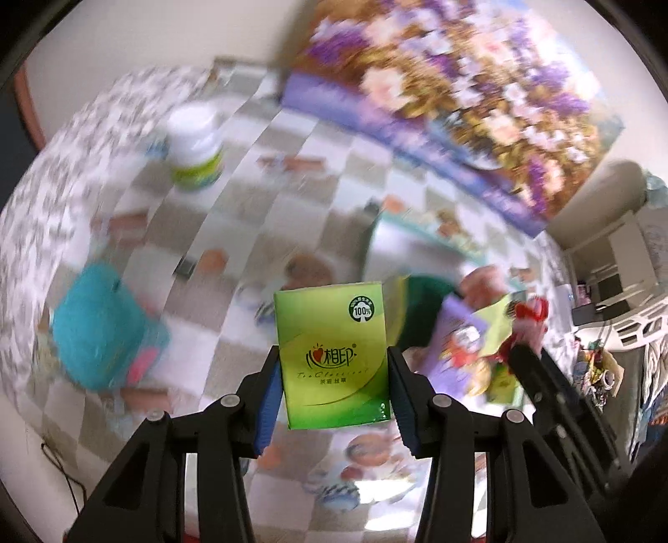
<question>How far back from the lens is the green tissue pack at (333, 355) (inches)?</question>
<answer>4.0 in</answer>
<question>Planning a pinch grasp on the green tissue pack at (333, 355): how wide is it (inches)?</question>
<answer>1.8 in</answer>
